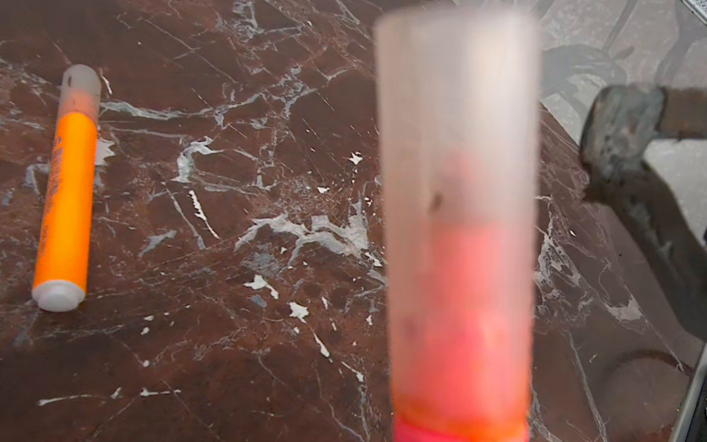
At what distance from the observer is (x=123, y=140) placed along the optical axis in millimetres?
280

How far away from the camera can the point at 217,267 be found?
24.8cm

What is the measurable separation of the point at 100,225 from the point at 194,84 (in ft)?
0.41

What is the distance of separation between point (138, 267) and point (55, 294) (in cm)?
3.7

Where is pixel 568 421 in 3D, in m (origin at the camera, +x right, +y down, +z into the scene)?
(0.145, 0.127, 0.266)

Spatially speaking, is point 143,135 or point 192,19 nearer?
point 143,135

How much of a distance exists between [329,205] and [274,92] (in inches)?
4.01

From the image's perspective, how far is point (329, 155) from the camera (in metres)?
0.34

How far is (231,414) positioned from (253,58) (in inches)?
10.30

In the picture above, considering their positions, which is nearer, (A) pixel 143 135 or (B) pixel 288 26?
(A) pixel 143 135

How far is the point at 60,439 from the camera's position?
179 mm

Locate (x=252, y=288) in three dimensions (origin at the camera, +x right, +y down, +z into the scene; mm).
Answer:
(-49, 34, 247)

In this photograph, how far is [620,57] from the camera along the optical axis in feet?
1.99

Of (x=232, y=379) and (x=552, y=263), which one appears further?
(x=552, y=263)

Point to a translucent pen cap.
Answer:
(458,195)

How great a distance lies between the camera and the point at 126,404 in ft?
0.63

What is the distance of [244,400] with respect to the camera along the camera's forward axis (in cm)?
20.8

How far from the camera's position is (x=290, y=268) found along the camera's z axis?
0.26m
